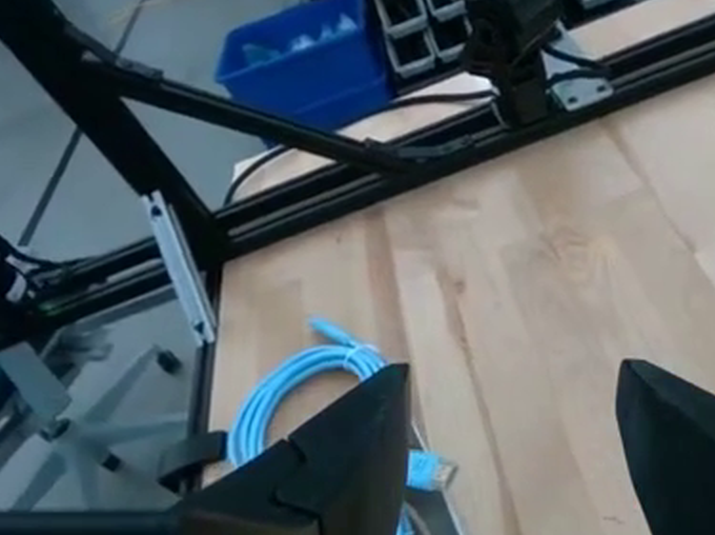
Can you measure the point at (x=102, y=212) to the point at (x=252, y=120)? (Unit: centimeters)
244.0 centimeters.
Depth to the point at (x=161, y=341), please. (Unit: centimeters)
194.6 centimeters.
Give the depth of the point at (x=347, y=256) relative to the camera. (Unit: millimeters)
617 millimeters.
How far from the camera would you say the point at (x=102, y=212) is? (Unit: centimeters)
281.8 centimeters.
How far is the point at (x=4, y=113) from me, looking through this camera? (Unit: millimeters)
4132 millimeters.
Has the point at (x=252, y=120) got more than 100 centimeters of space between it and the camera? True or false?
False.
